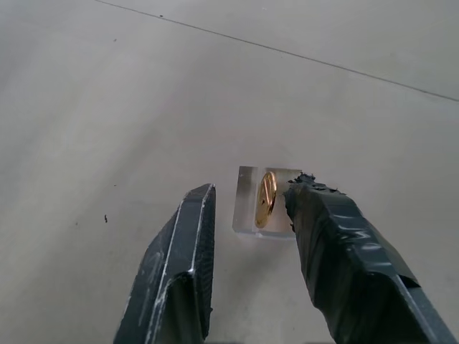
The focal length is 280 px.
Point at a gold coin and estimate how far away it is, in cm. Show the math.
Position in the image: (266, 198)
Opposite edges: (260, 228), (271, 171)
Apparent span = √((271 - 260)² + (228 - 171)²) = 58 px
Real span ≈ 2.3 cm
Distance from the camera = focal length · real span / apparent span = 280 · 2.3 / 58 = 11.1 cm
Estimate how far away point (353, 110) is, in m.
0.153
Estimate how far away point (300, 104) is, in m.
0.158
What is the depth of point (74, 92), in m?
0.182
